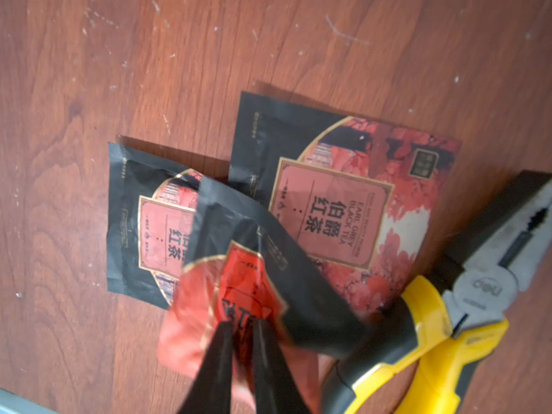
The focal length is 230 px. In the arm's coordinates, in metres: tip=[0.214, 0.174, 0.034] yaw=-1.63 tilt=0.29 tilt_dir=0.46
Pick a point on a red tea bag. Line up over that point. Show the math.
Red tea bag: pixel (247, 272)
Spot straight below the gripper: (247, 336)
Gap right in the picture ≈ -0.001 m
Gap up in the picture ≈ 0.024 m
Picture right, in the arm's axes = (cos(yaw), sin(yaw)) = (cos(-1.63), sin(-1.63)) = (-0.059, -0.998)
Picture up, in the arm's axes = (-sin(yaw), cos(yaw)) = (0.998, -0.059)
Move = gap right × picture right + gap up × picture up = -0.001 × (-0.059, -0.998) + 0.024 × (0.998, -0.059) = (0.024, 0.000) m
New position = tip + move = (0.214, 0.174) + (0.024, 0.000) = (0.238, 0.174) m
Distance to move = √(0.024² + 0.000²) = 0.024 m
Lined up before the move (within 0.02 m)? 0.024 ≥ 0.02, so no
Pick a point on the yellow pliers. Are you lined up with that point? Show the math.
Yellow pliers: pixel (462, 304)
Spot straight below the gripper: (247, 336)
Gap right in the picture ≈ 0.083 m
Gap up in the picture ≈ 0.016 m
Picture right, in the arm's axes = (cos(yaw), sin(yaw)) = (cos(-1.63), sin(-1.63)) = (-0.059, -0.998)
Picture up, in the arm's axes = (-sin(yaw), cos(yaw)) = (0.998, -0.059)
Move = gap right × picture right + gap up × picture up = 0.083 × (-0.059, -0.998) + 0.016 × (0.998, -0.059) = (0.011, -0.084) m
New position = tip + move = (0.214, 0.174) + (0.011, -0.084) = (0.225, 0.090) m
Distance to move = √(0.011² + (-0.084)²) = 0.085 m
Lined up (within 0.02 m)? 0.085 ≥ 0.02, so no
